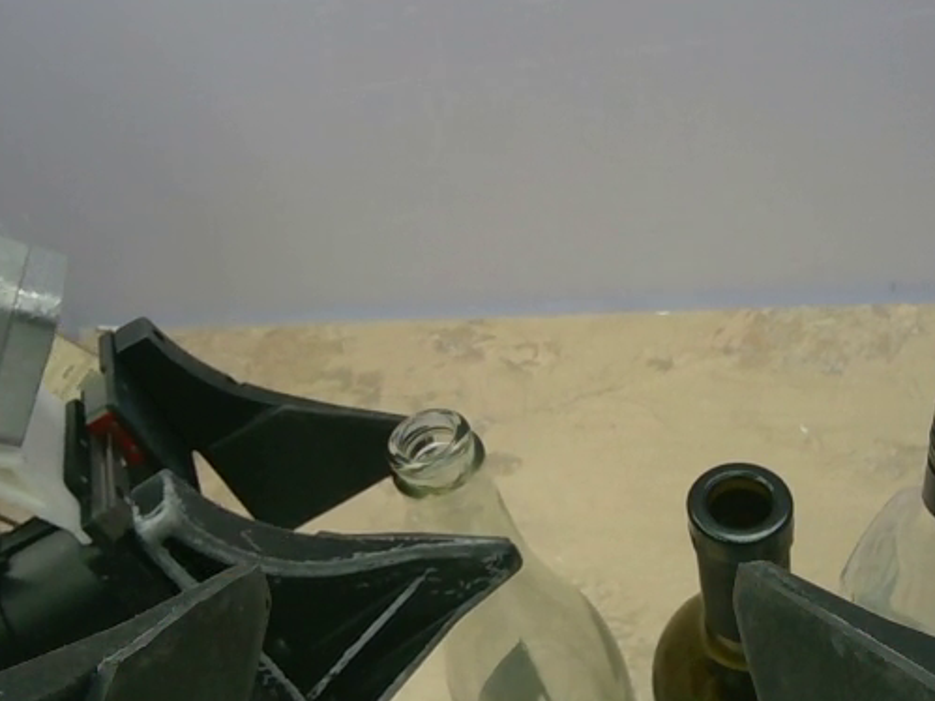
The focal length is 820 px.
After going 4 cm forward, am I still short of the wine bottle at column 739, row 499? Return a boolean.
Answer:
true
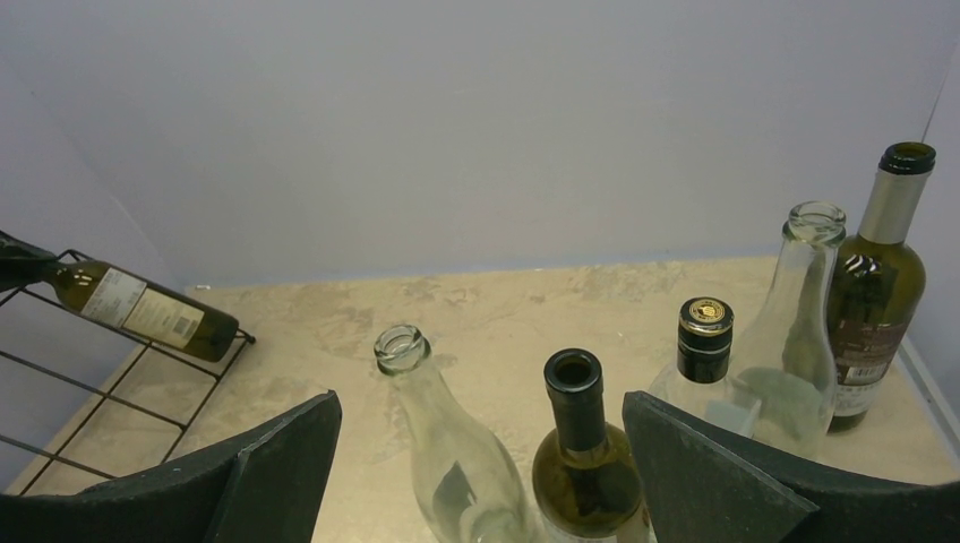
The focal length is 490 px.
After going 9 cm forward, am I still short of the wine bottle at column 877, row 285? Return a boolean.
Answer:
true
